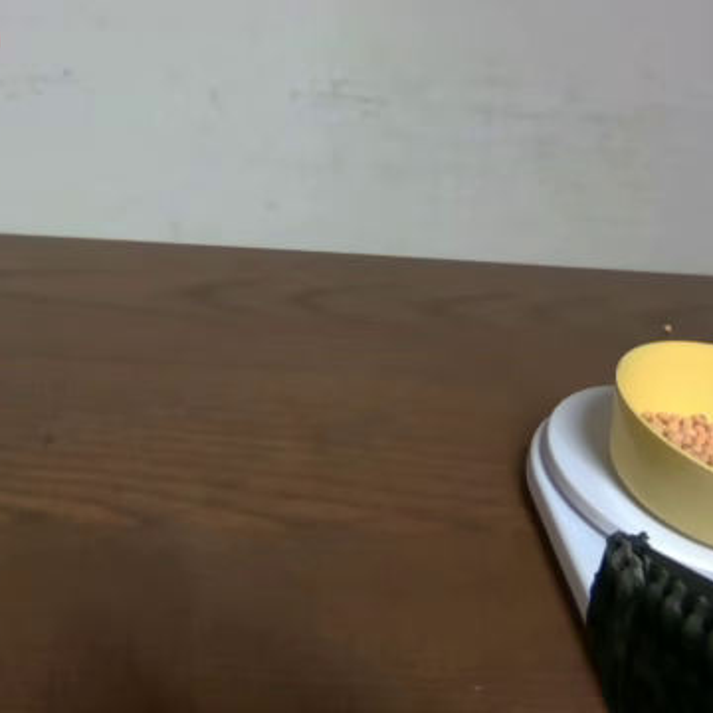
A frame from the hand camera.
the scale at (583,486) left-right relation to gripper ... Right
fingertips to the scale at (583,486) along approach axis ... 18.0 centimetres
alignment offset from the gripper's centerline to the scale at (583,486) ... 14.1 centimetres right / 11.9 centimetres down
